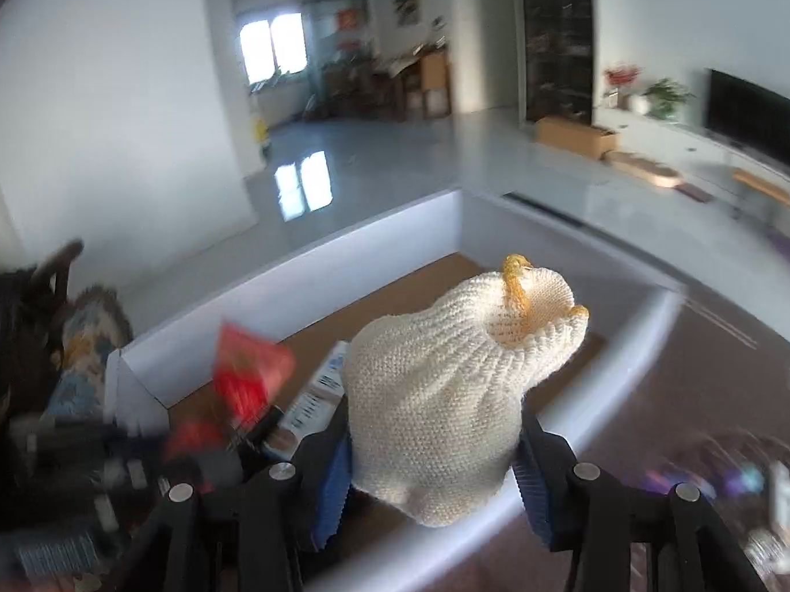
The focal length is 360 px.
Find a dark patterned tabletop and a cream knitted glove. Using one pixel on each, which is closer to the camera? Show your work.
Dark patterned tabletop: pixel (713, 435), depth: about 24.4 cm
Cream knitted glove: pixel (443, 389), depth: about 9.3 cm
Depths: 9.3 < 24.4
Closer: cream knitted glove
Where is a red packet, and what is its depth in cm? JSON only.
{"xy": [250, 372], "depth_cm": 15.5}
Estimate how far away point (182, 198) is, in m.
1.562
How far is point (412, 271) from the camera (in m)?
0.493
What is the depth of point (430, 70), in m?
3.354
